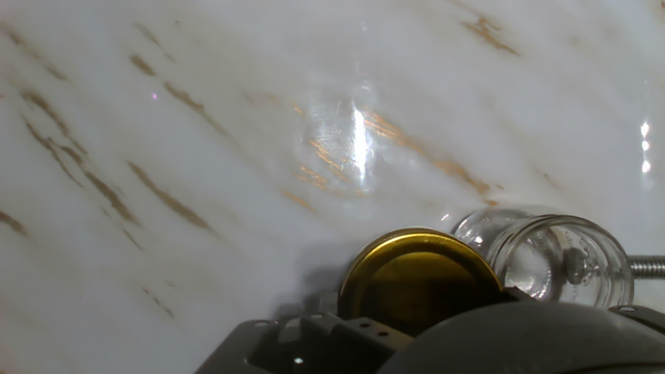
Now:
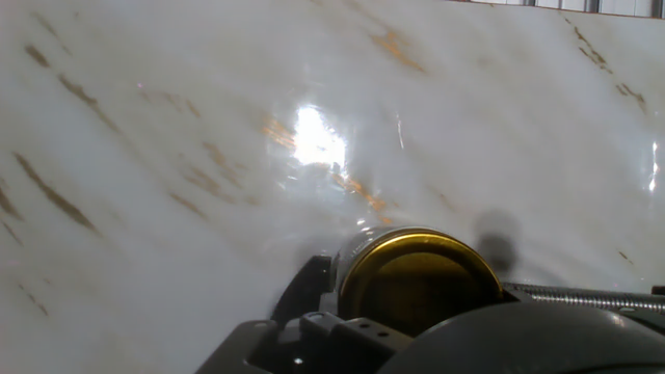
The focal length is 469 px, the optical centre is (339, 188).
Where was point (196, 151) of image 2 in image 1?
[302, 147]
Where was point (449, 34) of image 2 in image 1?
[540, 16]
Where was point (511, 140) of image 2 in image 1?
[608, 116]
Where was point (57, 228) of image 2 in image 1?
[174, 230]
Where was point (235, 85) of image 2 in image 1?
[334, 81]
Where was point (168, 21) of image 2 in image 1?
[266, 23]
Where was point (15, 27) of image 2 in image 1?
[117, 39]
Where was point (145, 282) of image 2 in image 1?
[262, 277]
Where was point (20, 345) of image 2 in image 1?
[144, 347]
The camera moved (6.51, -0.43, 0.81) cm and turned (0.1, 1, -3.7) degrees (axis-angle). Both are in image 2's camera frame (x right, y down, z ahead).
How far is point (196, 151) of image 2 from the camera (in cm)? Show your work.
Match in image 1: (302, 147)
Lens distortion: small
With the camera's turn undone = (302, 147) rotated by (-0.1, -1, 3.7) degrees = (296, 145)
Parallax in x = 296 − 196 = 100 px
Pixels from centre = 296 − 339 = -43 px
Depth = (focal length × move right − pixels from centre × move ahead) / parallax = (469 × 6.51 − (-43) × 0.81) / 100 = (3053.19 − (-34.83)) / 100 = 3088.02 / 100 = 30.9 cm
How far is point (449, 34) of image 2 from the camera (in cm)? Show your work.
Match in image 1: (540, 16)
Lens distortion: small
With the camera's turn undone = (540, 16) rotated by (-0.1, -1, 3.7) degrees = (541, 31)
Parallax in x = 541 − 449 = 92 px
Pixels from centre = 541 − 339 = 202 px
Depth = (focal length × move right − pixels from centre × move ahead) / parallax = (469 × 6.51 − 202 × 0.81) / 92 = (3053.19 − 163.62) / 92 = 2889.57 / 92 = 31.4 cm
